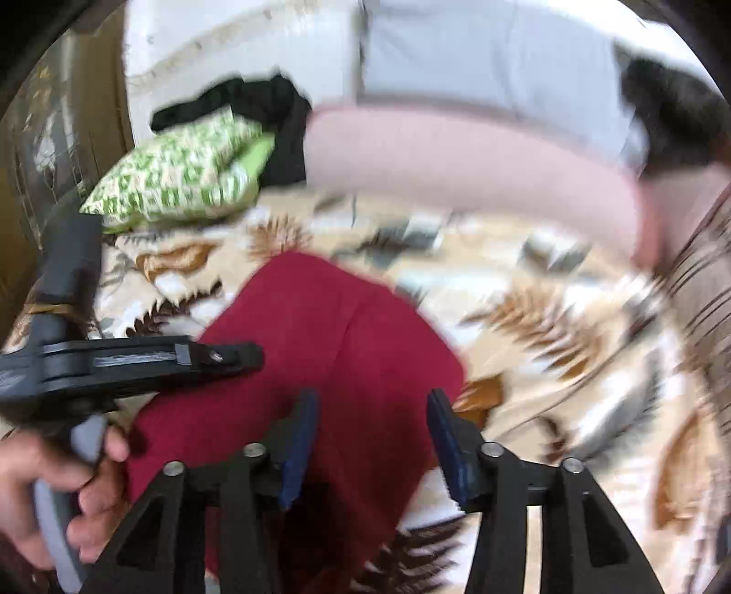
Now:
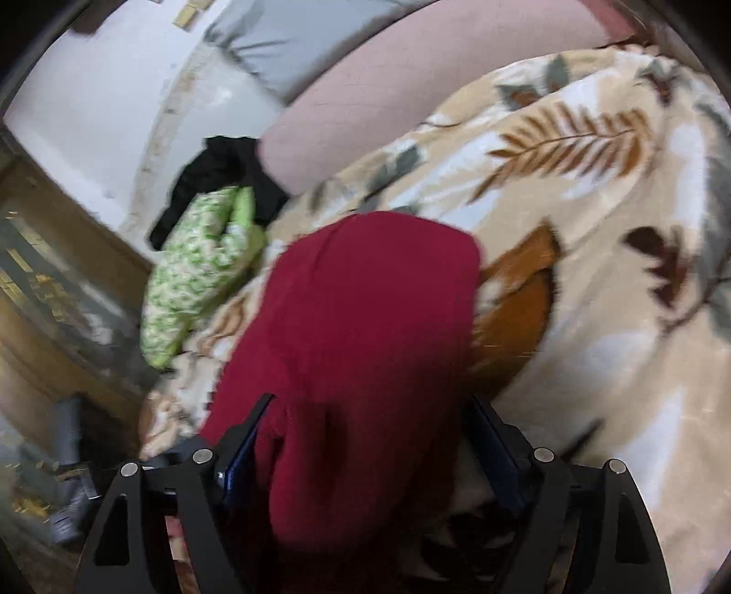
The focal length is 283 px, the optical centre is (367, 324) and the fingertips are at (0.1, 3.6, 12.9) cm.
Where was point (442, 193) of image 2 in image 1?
[442, 301]
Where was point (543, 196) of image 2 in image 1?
[507, 357]
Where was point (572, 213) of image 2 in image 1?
[519, 382]
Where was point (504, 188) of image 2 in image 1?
[484, 331]
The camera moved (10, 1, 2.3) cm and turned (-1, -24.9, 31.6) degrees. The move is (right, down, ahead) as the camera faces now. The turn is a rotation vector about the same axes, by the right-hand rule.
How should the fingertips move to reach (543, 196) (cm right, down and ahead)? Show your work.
Same point in image 1: (507, 357)
Lens distortion: too large to triangulate
Depth ~ 14.1 cm
Right of the camera ~ 11.3 cm
Down from the camera ~ -8.2 cm
Offset = (right, down, depth) - fingertips = (11.3, -8.2, 14.1) - (0.1, 3.6, 12.9) = (11.2, -11.8, 1.2) cm
Between the fingers? no
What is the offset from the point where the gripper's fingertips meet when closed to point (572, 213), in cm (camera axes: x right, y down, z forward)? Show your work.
Same point in image 1: (519, 382)
Lens distortion: large, but it has little effect on this depth
Corrected for the turn = (519, 382) rotated by (1, 24.9, -31.6) degrees = (750, 229)
Shift in x = 750 - 572 = 178 px
Pixels from centre = 750 - 367 = 383 px
Depth = (focal length * move right - pixels from centre * move ahead) / shift = (283 * 10 - 383 * 2.3) / 178 = (2830 - 880.9) / 178 = 1949.1 / 178 = 10.9 cm
Right of the camera ~ 10.6 cm
Down from the camera ~ -5.7 cm
Offset = (right, down, depth) - fingertips = (10.6, -5.7, 10.9) - (0.1, 3.6, 12.9) = (10.5, -9.3, -2.0) cm
Between the fingers? no
